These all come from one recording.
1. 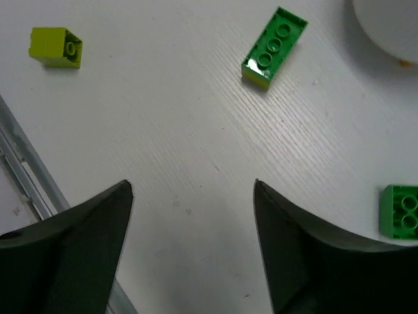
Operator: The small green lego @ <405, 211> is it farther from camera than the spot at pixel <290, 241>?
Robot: yep
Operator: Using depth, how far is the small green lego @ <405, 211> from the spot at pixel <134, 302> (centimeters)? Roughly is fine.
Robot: Roughly 27 cm in a straight line.
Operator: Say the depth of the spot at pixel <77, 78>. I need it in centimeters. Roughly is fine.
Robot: The spot at pixel <77, 78> sits about 31 cm away.
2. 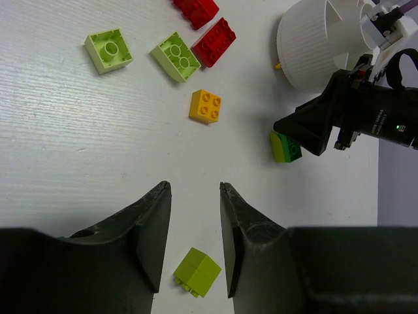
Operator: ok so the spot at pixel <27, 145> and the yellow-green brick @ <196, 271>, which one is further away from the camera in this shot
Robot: The yellow-green brick @ <196, 271>, I'd say.
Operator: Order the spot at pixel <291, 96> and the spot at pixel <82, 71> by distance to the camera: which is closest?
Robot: I'd say the spot at pixel <82, 71>.
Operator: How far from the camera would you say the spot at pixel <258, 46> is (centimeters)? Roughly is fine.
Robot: That's 39 cm.
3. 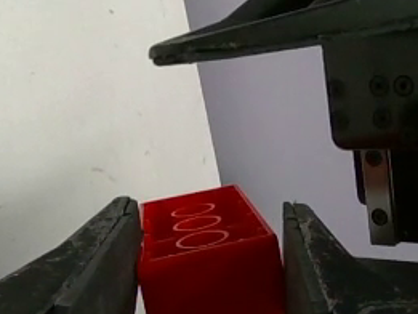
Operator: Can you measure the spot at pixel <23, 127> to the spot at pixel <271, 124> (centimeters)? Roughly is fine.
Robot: They're about 38 cm apart.
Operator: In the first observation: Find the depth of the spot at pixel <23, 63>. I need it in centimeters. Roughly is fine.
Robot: 32 cm from the camera.
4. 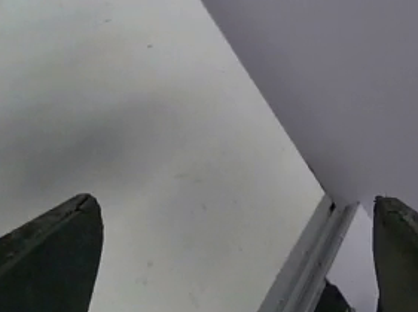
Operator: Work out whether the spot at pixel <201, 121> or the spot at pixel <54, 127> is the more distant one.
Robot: The spot at pixel <201, 121> is more distant.
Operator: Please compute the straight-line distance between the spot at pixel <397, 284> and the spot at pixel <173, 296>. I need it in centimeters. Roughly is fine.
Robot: approx 36 cm
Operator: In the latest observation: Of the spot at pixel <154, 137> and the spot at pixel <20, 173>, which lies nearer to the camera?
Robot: I'd say the spot at pixel <20, 173>.
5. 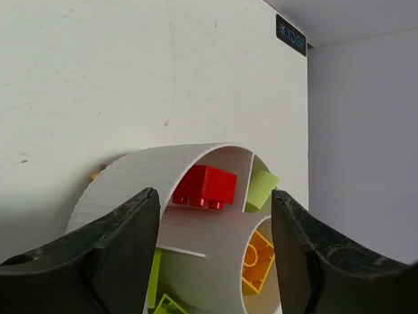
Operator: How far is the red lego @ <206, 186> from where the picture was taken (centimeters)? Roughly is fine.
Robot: The red lego @ <206, 186> sits about 20 cm away.
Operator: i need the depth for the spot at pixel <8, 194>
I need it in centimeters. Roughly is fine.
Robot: Estimated at 21 cm.
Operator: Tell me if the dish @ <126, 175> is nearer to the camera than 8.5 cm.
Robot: nope
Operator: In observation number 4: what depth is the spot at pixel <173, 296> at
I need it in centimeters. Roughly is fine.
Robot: Around 47 cm.
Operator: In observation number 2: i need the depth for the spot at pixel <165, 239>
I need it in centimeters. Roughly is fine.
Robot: It's about 13 cm away.
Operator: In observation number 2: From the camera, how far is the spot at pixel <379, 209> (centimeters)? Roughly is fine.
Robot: Around 67 cm.
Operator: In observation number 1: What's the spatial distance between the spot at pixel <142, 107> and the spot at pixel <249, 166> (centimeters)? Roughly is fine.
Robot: I'd say 13 cm.
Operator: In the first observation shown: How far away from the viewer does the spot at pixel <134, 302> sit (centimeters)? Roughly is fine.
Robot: About 29 cm.
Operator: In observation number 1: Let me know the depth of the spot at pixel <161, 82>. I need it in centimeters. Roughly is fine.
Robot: Its depth is about 30 cm.
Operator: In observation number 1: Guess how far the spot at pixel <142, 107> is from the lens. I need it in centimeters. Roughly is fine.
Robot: Around 30 cm.
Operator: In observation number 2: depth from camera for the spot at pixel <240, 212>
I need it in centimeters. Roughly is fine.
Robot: It's 10 cm away.
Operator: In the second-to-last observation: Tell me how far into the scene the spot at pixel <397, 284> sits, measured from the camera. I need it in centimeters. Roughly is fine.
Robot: The depth is 12 cm.
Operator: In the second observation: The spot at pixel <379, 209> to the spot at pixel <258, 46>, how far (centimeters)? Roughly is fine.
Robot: 57 cm
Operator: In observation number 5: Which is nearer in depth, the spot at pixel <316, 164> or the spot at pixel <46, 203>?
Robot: The spot at pixel <46, 203> is closest.
